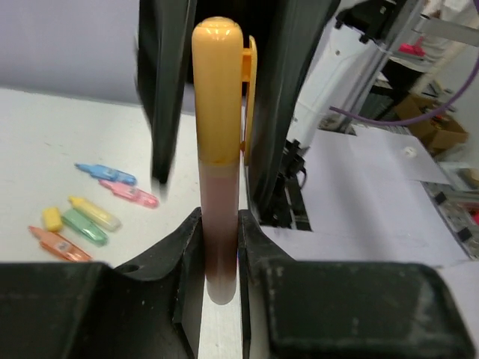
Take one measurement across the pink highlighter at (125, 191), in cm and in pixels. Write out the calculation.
Actual size ≈ 11.7 cm
Edge pixels: (99, 182), (158, 203)
Apparent size = sqrt((158 - 99)^2 + (203 - 182)^2) = 63 px
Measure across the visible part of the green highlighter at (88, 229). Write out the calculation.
Actual size ≈ 8.6 cm
Edge pixels: (64, 213), (107, 242)
Apparent size = sqrt((107 - 64)^2 + (242 - 213)^2) = 52 px
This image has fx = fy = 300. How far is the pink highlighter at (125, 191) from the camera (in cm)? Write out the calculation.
Distance = focal length * actual size / apparent size = 300 * 11.7 / 63 = 55.7 cm
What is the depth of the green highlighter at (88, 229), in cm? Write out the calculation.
Distance = focal length * actual size / apparent size = 300 * 8.6 / 52 = 49.6 cm
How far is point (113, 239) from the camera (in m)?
0.481
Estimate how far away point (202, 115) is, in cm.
9.1
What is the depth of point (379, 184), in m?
0.749
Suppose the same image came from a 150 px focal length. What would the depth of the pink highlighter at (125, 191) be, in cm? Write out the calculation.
Distance = focal length * actual size / apparent size = 150 * 11.7 / 63 = 27.9 cm
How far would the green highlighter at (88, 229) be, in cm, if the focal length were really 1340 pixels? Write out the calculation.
Distance = focal length * actual size / apparent size = 1340 * 8.6 / 52 = 221.6 cm
